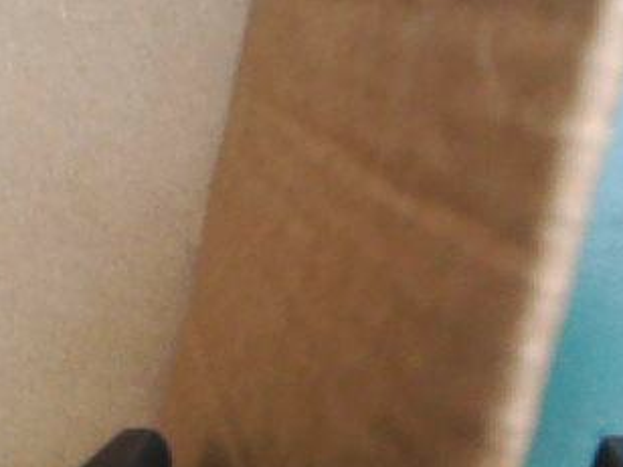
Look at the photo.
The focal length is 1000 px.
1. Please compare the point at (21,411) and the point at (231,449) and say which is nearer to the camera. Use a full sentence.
The nearer to the camera, of the point at (21,411) and the point at (231,449), is the point at (231,449).
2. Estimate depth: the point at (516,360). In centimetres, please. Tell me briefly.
The camera is separated from the point at (516,360) by 7.3cm.
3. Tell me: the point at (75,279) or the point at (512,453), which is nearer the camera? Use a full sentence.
In the comparison between the point at (75,279) and the point at (512,453), the closer to the camera is the point at (512,453).
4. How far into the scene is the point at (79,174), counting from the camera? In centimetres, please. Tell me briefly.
The point at (79,174) is at a depth of 16.0cm.
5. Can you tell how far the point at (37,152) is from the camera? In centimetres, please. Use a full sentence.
From where the picture was taken, the point at (37,152) is about 16.0cm away.
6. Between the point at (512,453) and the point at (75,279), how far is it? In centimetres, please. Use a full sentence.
The segment joining the point at (75,279) and the point at (512,453) has a length of 10.4cm.
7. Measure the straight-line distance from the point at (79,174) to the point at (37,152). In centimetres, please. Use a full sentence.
Measured point to point, the point at (79,174) and the point at (37,152) are 0.7cm apart.
